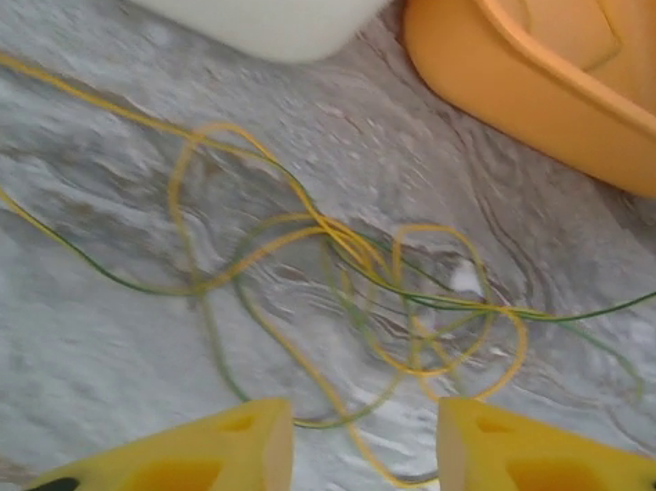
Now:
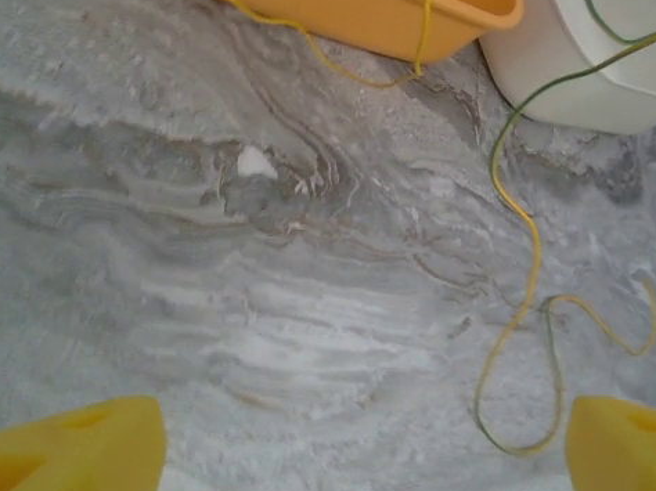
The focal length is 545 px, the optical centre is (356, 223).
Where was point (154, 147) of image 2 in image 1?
[383, 249]
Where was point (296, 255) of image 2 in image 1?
[492, 383]
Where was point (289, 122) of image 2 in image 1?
[505, 240]
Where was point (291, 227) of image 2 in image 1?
[491, 352]
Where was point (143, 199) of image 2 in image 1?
[366, 300]
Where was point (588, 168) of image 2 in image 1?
out of view
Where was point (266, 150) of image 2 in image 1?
[480, 266]
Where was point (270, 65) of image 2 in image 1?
[496, 179]
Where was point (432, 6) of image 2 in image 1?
out of view
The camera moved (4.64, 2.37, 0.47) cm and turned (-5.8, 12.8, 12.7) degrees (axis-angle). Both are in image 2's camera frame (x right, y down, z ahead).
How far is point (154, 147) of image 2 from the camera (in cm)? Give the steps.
Same point in image 1: (383, 249)
Lens distortion: small
Corrected for the turn = (383, 249) rotated by (5.8, -12.8, -12.7) degrees = (260, 201)
Parallax in x = 260 - 154 = 106 px
Pixels from centre = 260 - 356 = -96 px
Depth = (focal length · move right - pixels from centre · move ahead) / parallax = (545 · 4.64 - (-96) · 0.47) / 106 = (2528.8 - (-45.12)) / 106 = 2573.92 / 106 = 24.3 cm
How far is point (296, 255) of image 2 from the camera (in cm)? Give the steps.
Same point in image 1: (492, 383)
Lens distortion: small
Corrected for the turn = (492, 383) rotated by (5.8, -12.8, -12.7) degrees = (391, 302)
Parallax in x = 391 - 296 = 95 px
Pixels from centre = 391 - 356 = 35 px
Depth = (focal length · move right - pixels from centre · move ahead) / parallax = (545 · 4.64 - 35 · 0.47) / 95 = (2528.8 - 16.45) / 95 = 2512.35 / 95 = 26.4 cm
